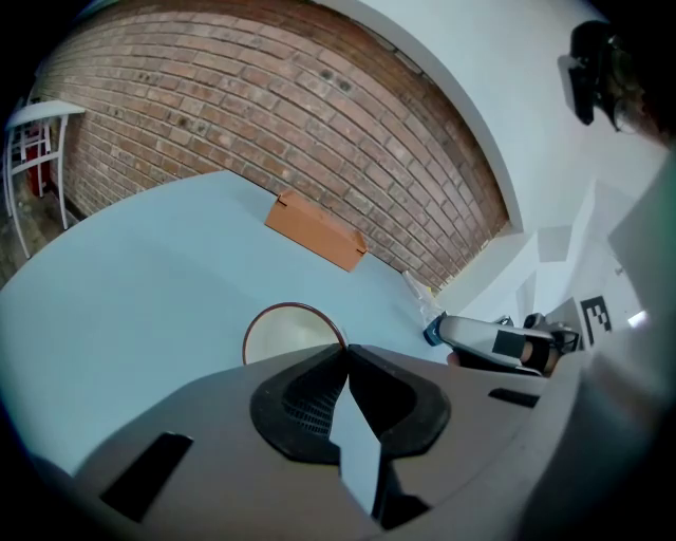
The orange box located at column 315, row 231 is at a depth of 13.7 inches.
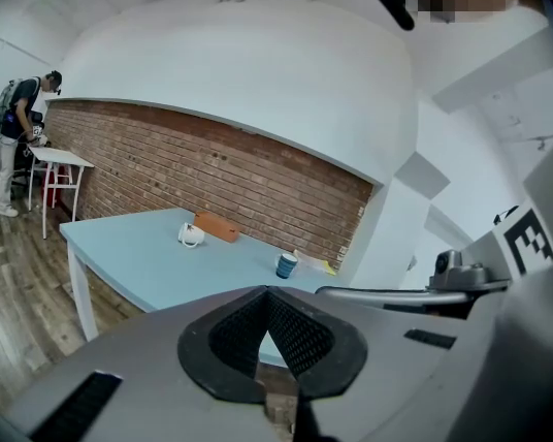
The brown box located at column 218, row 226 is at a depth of 30.4 inches.
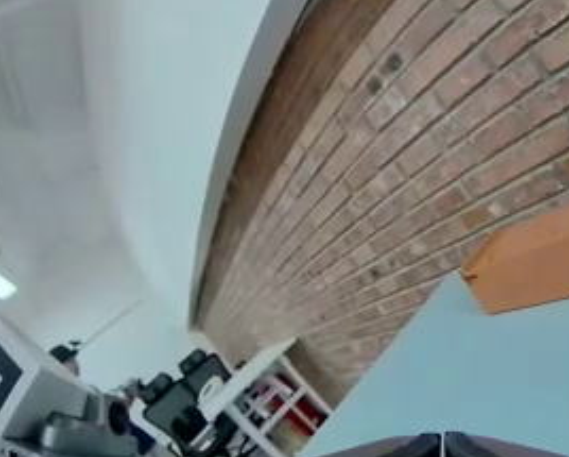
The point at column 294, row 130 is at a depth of 36.3 inches.
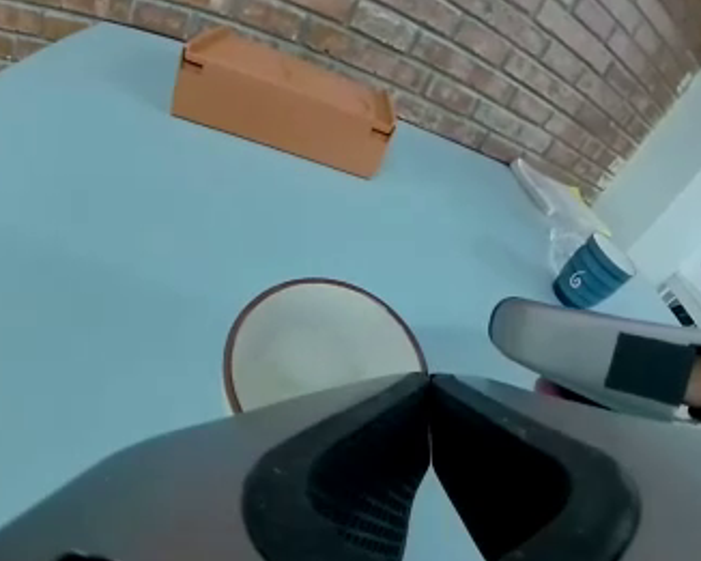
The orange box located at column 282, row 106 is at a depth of 12.2 inches.
